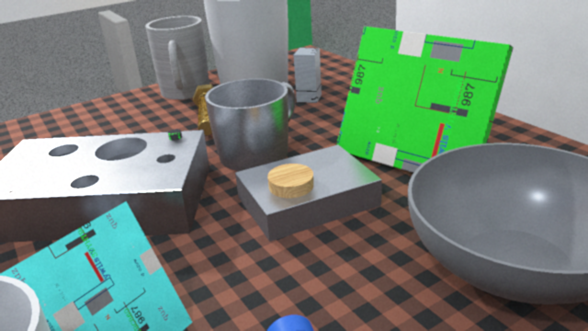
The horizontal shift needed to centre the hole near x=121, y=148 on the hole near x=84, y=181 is 6.4 centimetres.
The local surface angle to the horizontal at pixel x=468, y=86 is 64°.
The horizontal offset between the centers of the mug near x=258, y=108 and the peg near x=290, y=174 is 12.5 centimetres.
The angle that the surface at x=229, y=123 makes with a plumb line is 2°.
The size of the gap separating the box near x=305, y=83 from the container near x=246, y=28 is 2.2 centimetres.
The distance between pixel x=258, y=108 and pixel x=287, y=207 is 12.2 centimetres.
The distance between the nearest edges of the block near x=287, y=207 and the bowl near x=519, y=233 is 4.8 centimetres.
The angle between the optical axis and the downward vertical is 61°.
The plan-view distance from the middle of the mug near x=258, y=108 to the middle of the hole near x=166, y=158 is 11.1 centimetres.
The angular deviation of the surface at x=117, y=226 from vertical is 27°.
